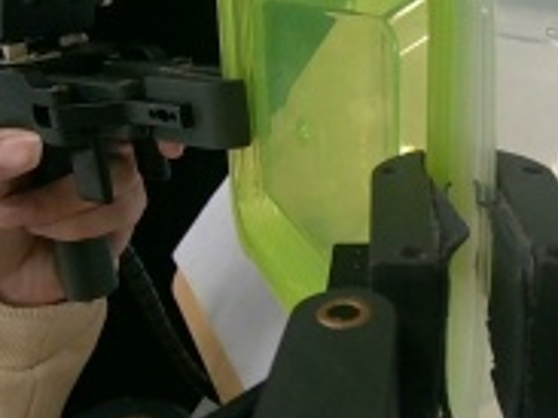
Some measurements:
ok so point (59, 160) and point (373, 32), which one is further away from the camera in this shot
point (59, 160)
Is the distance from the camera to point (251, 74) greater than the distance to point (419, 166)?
yes
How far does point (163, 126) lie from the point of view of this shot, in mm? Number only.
248
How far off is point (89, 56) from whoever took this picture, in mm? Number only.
295
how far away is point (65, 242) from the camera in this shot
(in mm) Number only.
331
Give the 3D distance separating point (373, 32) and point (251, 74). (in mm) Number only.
66
